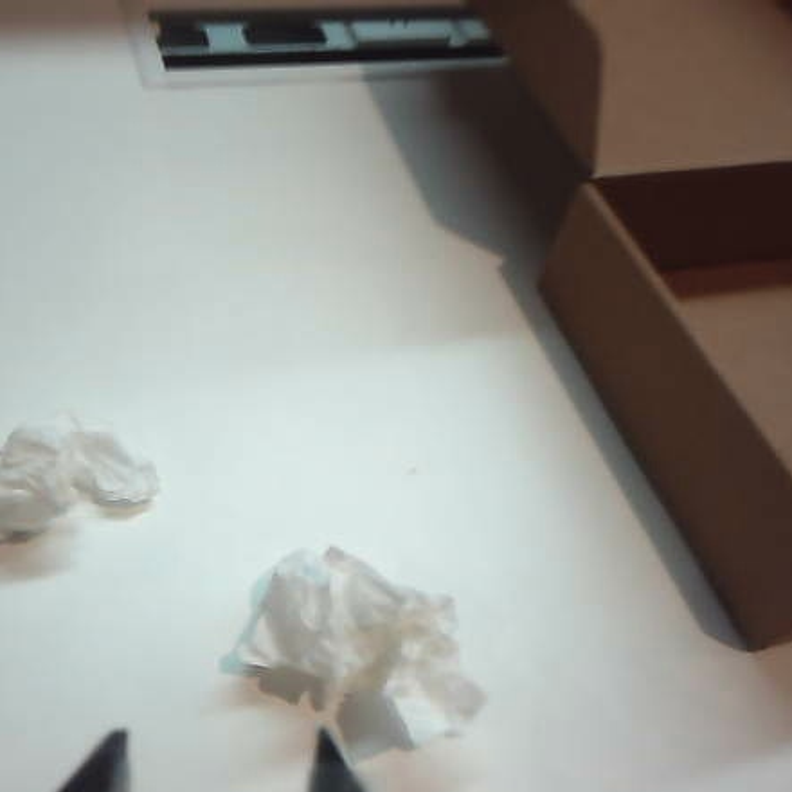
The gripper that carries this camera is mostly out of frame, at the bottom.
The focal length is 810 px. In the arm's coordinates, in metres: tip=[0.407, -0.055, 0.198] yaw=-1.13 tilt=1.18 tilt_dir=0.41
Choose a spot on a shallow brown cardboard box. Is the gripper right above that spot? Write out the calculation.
Shallow brown cardboard box: pixel (704, 278)
Going straight down, the gripper lands: below the picture
Gap right in the picture ≈ 0.219 m
Gap up in the picture ≈ 0.290 m
Picture right, in the arm's axes = (cos(yaw), sin(yaw)) = (cos(-1.13), sin(-1.13)) = (0.427, -0.904)
Picture up, in the arm's axes = (-sin(yaw), cos(yaw)) = (0.904, 0.427)
Move = gap right * picture right + gap up * picture up = 0.219 * (0.427, -0.904) + 0.290 * (0.904, 0.427) = (0.356, -0.074) m
New position = tip + move = (0.407, -0.055) + (0.356, -0.074) = (0.763, -0.129) m
Distance to move = sqrt(0.356^2 + (-0.074)^2) = 0.364 m
Lined up (within 0.02 m)? 0.364 >= 0.02, so no
